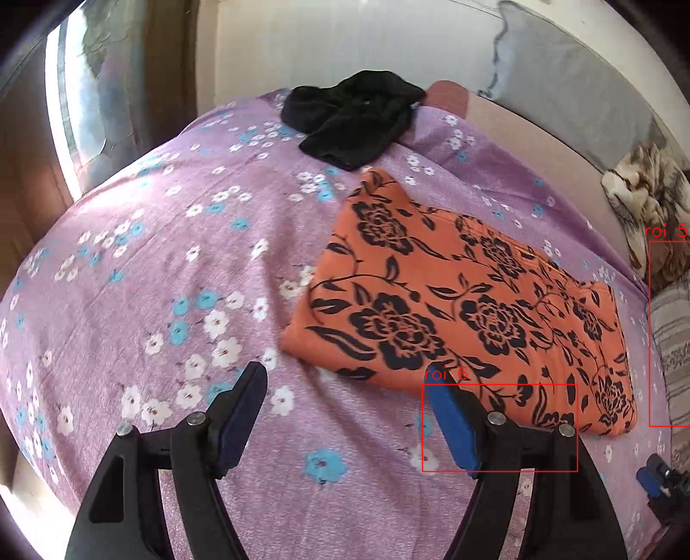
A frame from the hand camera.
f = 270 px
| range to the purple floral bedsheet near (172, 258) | 23.2 centimeters. |
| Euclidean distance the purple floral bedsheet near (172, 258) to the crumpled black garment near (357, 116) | 39.3 centimeters. |
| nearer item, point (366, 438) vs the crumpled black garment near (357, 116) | Point (366, 438). |
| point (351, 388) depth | 18.4 centimeters. |
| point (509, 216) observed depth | 40.3 centimeters. |
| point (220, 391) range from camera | 16.5 centimeters. |
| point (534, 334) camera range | 21.6 centimeters. |
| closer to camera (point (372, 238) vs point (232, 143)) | Point (372, 238). |
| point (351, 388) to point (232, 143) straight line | 48.3 centimeters. |
